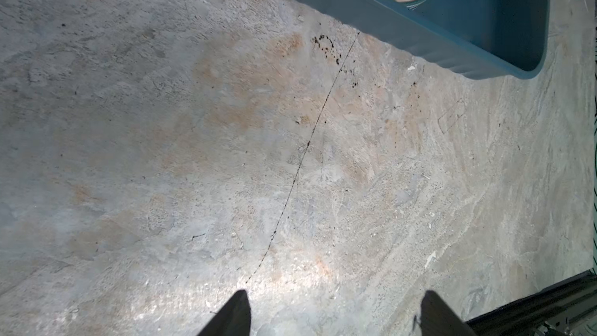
Q1. quick one: gripper goes right, does it move away from the thin dark hairline crack at x=273, y=238? (Y/N)
A1. Y.

Q2. do the fingertips overshoot the thin dark hairline crack at x=273, y=238 when the gripper goes 30 centimeters forward? (Y/N)
A2. Y.

